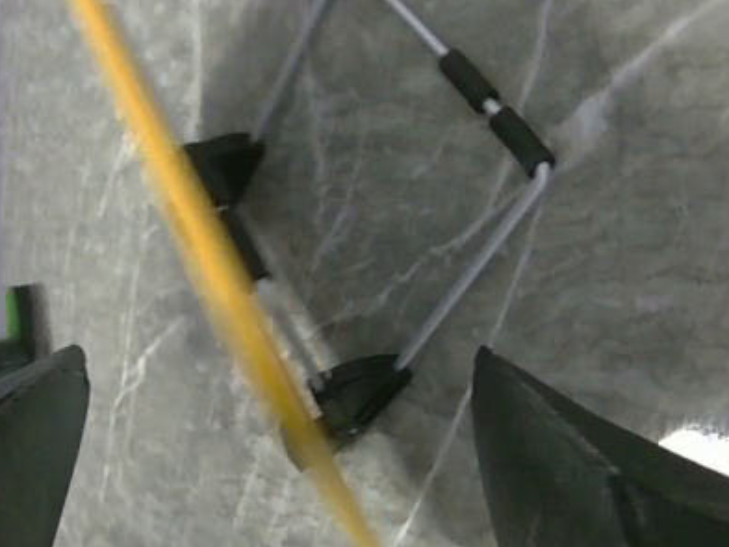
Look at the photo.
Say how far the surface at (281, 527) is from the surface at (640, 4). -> 30.2 cm.
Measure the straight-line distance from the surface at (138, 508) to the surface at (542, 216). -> 41.8 cm.
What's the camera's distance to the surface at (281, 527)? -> 39.1 cm.
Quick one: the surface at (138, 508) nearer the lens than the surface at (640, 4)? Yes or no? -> No.
